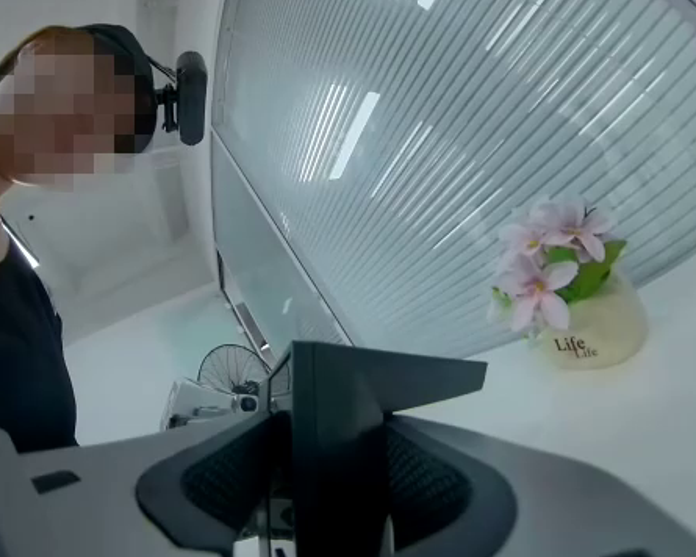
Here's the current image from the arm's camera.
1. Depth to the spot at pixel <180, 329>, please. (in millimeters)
Roughly 2312 mm.
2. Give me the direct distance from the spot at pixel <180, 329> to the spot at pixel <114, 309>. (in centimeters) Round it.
Estimated: 97 cm.
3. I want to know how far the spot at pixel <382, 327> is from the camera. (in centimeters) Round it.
Looks like 69 cm.
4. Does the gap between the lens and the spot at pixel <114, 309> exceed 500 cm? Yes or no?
No.
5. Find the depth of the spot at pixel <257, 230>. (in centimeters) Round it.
The camera is 110 cm from the spot at pixel <257, 230>.
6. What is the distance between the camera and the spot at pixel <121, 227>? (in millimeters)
The camera is 2100 mm from the spot at pixel <121, 227>.
